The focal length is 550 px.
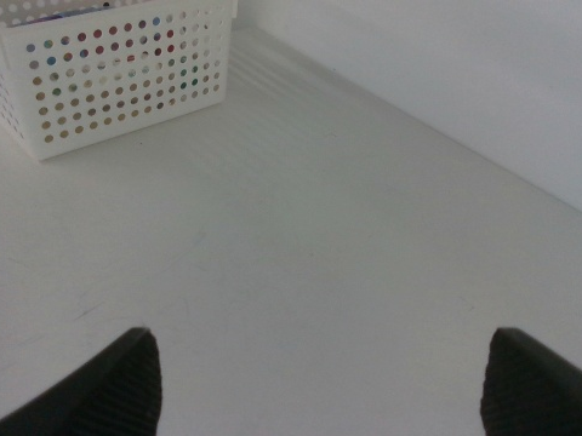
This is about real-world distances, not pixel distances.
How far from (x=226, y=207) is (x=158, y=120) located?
0.528ft

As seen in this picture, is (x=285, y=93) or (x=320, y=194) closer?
(x=320, y=194)

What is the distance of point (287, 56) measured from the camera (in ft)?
2.66

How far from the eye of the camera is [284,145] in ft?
2.07

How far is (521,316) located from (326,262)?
176mm

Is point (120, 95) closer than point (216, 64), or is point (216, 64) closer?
point (120, 95)

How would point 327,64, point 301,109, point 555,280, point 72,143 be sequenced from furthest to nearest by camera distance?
point 327,64 > point 301,109 > point 72,143 > point 555,280

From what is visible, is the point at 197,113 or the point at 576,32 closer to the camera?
the point at 576,32

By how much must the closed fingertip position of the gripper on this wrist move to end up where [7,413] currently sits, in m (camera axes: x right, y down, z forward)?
(-0.193, 0.097, 0.244)

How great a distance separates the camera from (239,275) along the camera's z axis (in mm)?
476

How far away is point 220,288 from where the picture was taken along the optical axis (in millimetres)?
463

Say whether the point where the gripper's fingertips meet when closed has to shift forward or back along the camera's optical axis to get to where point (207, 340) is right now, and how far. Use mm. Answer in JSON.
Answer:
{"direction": "forward", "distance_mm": 305}

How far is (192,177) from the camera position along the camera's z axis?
57.1 centimetres

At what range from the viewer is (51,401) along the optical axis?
86 mm

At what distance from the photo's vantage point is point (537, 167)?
0.62 m

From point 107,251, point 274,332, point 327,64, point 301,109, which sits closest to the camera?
point 274,332

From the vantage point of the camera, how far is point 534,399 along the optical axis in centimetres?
9.6

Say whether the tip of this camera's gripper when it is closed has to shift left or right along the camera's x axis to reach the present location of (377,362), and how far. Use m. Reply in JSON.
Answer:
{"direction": "right", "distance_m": 0.060}

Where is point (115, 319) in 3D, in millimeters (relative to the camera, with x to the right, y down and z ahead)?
(-136, 79, 429)

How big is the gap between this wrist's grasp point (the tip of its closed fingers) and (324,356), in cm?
31.6

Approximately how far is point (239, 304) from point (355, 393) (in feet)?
0.38

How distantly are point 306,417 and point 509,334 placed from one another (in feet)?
0.98

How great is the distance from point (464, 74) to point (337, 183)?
0.682 ft

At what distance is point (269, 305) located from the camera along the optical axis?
45.4cm

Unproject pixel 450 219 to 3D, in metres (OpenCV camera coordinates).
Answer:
(0.166, 0.002, 0.569)

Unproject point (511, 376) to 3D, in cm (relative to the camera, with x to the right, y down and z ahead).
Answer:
(4.2, 3.0, 10.5)

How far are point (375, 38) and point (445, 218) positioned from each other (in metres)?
0.29
